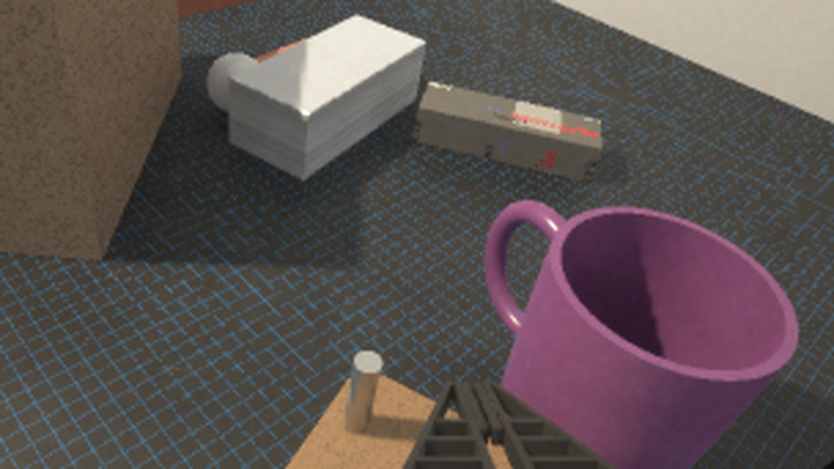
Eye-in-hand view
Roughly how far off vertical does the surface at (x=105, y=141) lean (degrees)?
0
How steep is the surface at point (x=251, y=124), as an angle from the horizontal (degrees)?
90
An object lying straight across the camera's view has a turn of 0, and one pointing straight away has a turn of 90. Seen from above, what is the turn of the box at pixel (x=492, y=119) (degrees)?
11
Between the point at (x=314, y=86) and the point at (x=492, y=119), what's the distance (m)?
0.12
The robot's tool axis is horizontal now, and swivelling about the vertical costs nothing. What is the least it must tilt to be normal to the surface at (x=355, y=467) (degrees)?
90
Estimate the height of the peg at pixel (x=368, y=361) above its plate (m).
0.04
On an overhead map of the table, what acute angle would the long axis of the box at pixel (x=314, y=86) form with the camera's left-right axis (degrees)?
60
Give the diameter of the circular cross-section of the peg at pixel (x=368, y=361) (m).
0.01
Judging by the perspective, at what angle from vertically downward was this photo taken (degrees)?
50
